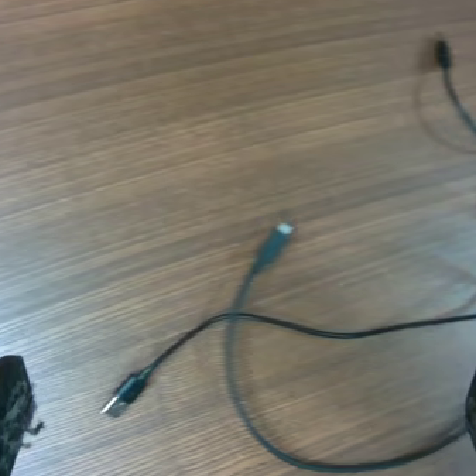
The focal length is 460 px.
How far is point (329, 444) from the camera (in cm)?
30.1
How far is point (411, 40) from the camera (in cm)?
37.8
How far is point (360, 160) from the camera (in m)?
0.348
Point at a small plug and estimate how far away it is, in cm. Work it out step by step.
Position in the image: (129, 391)
Endpoints: (107, 413), (146, 374)
Apparent span = sqrt((146 - 107)**2 + (413 - 374)**2) = 55 px
True span ~ 3.3 cm
Depth = focal length * true span / apparent span = 460 * 3.3 / 55 = 27.6 cm
